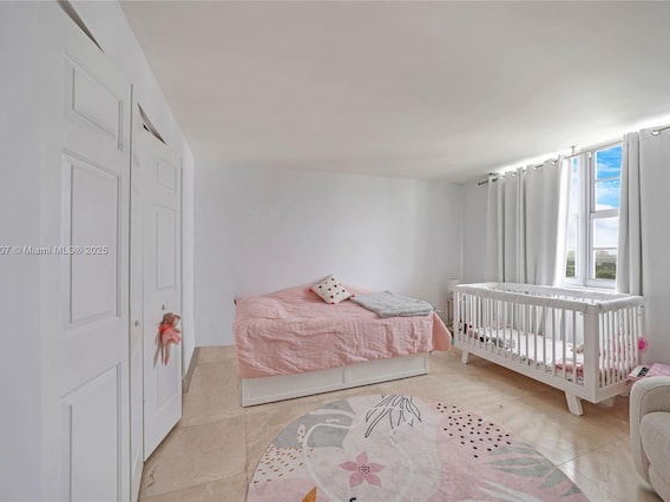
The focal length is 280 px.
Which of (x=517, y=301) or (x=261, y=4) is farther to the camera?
(x=517, y=301)

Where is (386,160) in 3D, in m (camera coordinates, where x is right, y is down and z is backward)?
(0.64, -1.12, -3.50)

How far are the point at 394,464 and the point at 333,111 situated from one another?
2.46 meters

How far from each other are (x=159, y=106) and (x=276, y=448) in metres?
2.40

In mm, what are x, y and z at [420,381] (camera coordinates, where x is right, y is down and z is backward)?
(839, 1279, -2772)

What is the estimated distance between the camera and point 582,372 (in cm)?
221

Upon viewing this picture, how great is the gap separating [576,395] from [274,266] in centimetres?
326

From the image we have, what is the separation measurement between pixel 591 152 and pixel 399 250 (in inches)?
97.0

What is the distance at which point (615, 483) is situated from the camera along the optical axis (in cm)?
154

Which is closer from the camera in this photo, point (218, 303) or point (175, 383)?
point (175, 383)

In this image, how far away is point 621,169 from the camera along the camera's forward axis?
263cm

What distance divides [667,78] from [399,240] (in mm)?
3015

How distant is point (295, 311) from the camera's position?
3061mm

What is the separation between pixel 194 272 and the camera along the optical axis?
3.50 metres

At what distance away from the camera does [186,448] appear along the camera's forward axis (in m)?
1.81

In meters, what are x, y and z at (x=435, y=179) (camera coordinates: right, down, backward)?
(1.59, -1.13, -4.46)

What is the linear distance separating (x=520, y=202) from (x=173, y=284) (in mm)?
3899

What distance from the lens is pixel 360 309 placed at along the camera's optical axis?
314 centimetres

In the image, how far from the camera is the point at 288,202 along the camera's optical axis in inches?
152

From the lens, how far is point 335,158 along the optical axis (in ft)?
11.2

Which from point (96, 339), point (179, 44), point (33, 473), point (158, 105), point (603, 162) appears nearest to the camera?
point (33, 473)

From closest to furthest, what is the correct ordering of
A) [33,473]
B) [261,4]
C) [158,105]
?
1. [33,473]
2. [261,4]
3. [158,105]

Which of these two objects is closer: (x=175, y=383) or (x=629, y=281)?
(x=175, y=383)
